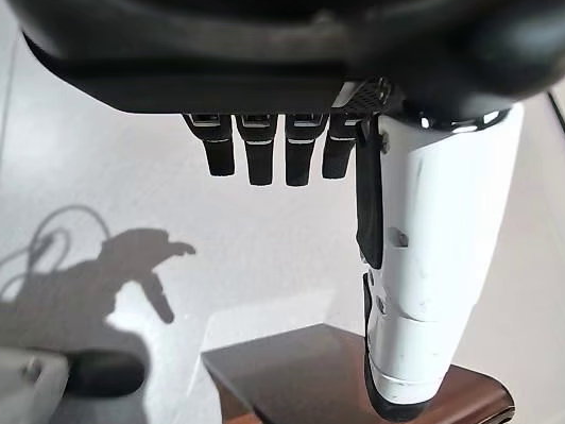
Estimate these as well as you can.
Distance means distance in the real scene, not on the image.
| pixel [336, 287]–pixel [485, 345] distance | 47.0 cm |
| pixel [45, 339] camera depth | 49.5 cm |
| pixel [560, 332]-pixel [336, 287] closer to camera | pixel [336, 287] |
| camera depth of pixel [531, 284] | 103.3 cm |
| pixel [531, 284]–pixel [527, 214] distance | 22.9 cm |
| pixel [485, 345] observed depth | 88.7 cm |
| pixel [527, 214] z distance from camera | 111.4 cm |
